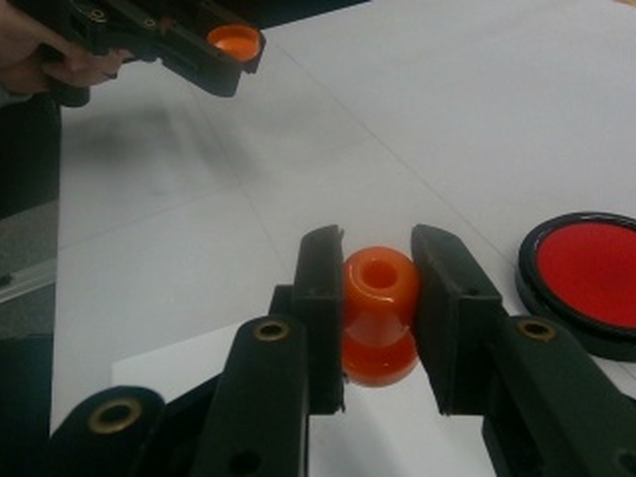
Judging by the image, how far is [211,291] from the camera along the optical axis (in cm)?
20.7

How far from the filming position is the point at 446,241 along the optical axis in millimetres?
93

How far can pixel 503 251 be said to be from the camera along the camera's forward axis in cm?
19.9

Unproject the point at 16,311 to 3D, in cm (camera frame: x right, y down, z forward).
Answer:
(-81.3, 19.7, 120.3)

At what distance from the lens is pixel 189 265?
22.2 centimetres

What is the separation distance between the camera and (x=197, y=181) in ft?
0.90

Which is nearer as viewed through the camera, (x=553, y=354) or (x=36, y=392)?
(x=553, y=354)

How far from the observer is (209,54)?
21.3cm

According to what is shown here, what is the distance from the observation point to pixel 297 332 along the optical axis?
0.07m

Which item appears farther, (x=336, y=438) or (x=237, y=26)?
(x=237, y=26)

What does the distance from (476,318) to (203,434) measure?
1.83 inches

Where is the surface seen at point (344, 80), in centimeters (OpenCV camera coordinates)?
(2.2, -12.7, 34.7)

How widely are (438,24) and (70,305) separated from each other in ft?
1.25

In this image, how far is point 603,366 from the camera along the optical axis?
0.502 feet

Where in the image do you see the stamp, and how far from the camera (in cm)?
[376, 311], 9.0 cm

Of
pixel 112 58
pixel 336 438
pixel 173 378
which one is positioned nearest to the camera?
pixel 336 438

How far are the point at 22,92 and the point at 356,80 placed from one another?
22.8 cm

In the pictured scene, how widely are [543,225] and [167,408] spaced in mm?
179
